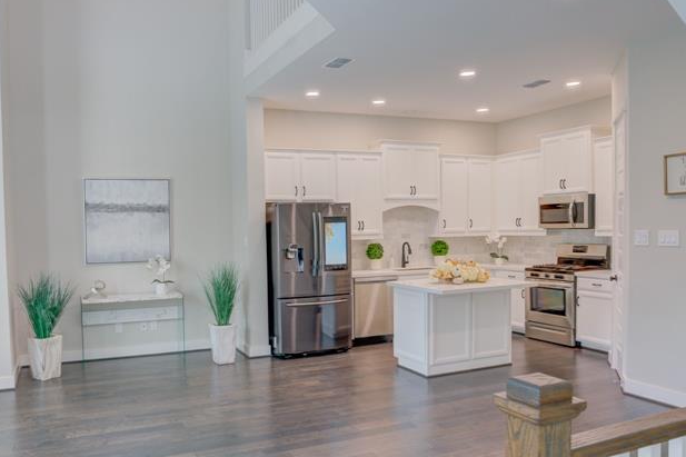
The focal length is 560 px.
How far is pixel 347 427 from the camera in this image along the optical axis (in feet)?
13.0

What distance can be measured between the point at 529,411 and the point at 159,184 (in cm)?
548

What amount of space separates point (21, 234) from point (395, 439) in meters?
4.20

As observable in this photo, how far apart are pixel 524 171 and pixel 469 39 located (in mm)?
3654

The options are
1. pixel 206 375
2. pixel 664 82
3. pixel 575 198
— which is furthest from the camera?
pixel 575 198

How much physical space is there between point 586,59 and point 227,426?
13.8 ft

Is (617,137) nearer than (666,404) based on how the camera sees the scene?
No

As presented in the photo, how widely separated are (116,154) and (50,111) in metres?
0.77

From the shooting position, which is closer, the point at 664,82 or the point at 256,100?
the point at 664,82

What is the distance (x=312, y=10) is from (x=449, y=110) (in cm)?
327

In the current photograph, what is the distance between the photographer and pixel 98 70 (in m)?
5.73

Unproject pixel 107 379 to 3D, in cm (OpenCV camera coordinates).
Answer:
(-222, 142, 509)

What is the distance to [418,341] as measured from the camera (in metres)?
5.42

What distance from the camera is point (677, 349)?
4.47m

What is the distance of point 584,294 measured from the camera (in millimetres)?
6422

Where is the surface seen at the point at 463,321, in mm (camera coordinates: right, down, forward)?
(1129, 887, 5480)

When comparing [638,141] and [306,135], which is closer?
[638,141]

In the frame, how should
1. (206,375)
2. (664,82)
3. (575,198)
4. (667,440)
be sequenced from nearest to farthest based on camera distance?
(667,440)
(664,82)
(206,375)
(575,198)

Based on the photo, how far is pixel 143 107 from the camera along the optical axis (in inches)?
235

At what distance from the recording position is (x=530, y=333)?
7.09 meters

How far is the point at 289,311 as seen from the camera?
19.7 feet

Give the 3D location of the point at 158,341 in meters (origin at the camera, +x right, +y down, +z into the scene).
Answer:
(-2.07, 1.27, 6.12)

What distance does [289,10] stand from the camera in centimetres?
485
